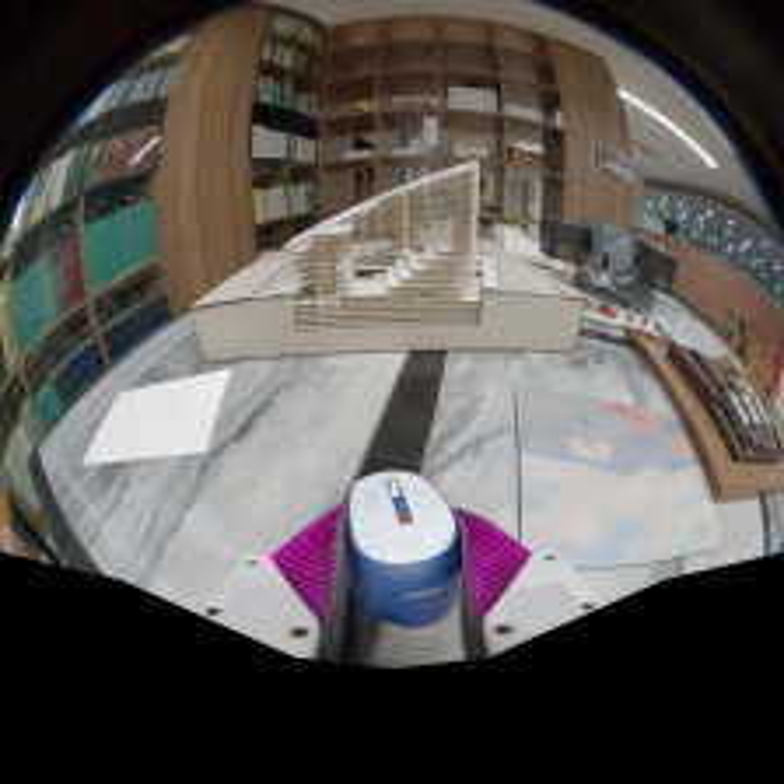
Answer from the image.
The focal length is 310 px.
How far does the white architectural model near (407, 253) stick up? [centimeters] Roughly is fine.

22 cm.

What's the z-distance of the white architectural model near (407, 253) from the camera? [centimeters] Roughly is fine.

41 cm.

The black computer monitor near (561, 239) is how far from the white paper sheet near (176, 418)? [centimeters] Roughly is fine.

78 cm.

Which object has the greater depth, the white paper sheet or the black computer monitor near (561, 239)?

The black computer monitor.

